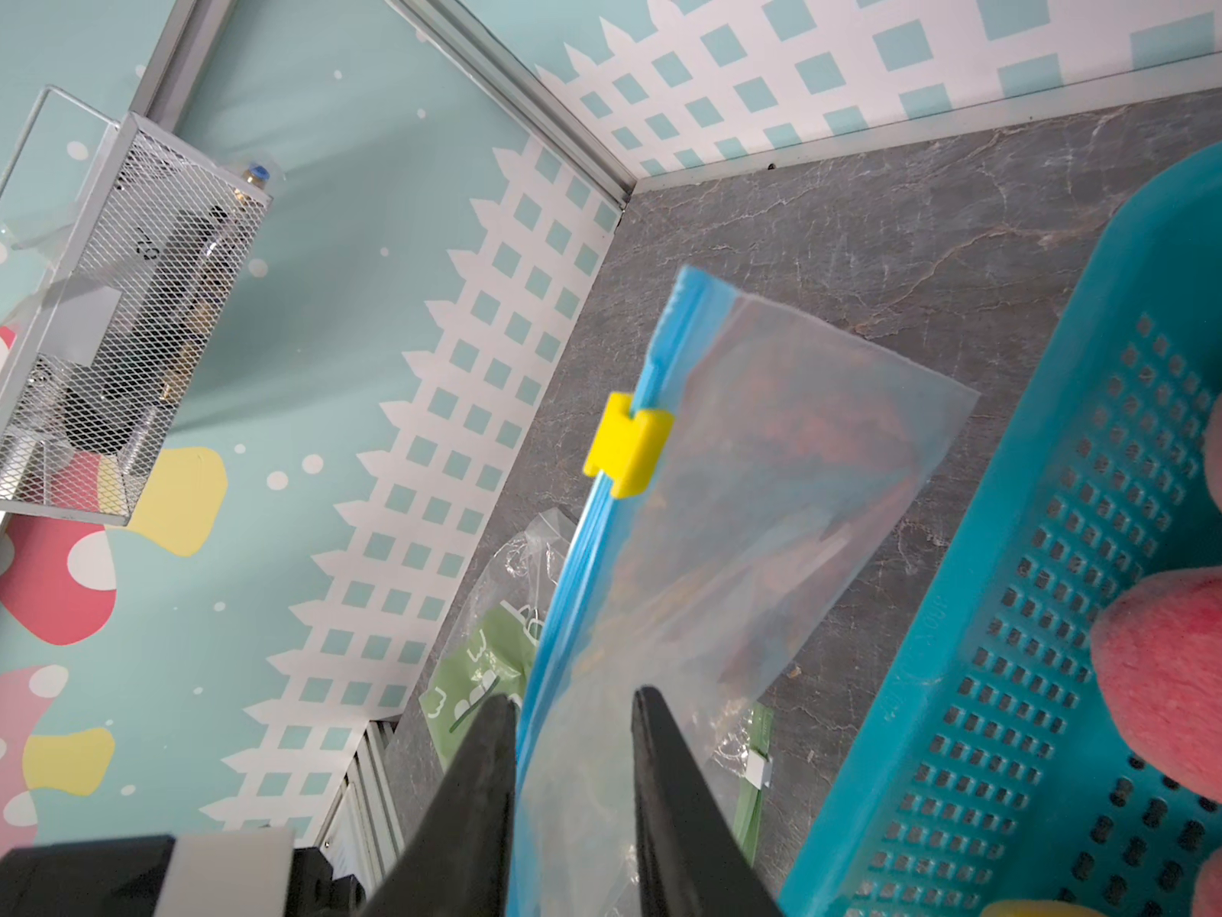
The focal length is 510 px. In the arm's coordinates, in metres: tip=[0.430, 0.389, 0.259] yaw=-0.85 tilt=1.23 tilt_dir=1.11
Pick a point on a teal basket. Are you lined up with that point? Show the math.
Teal basket: at (997, 797)
Going straight down, the gripper lands at: (574, 736)
Offset right in the picture ~ 0.017 m
Offset up in the picture ~ -0.004 m
Picture right, in the arm's axes = (cos(yaw), sin(yaw)) = (cos(-0.85), sin(-0.85)) = (0.660, -0.751)
Picture up, in the arm's axes = (-sin(yaw), cos(yaw)) = (0.751, 0.660)
Move = offset right * picture right + offset up * picture up = 0.017 * (0.660, -0.751) + (-0.004) * (0.751, 0.660) = (0.008, -0.015) m
Goal = tip + move = (0.430, 0.389) + (0.008, -0.015) = (0.438, 0.374) m
Length of the move = sqrt(0.008**2 + (-0.015)**2) = 0.017 m
Lined up (within 0.02 m)? 0.017 < 0.02, so yes
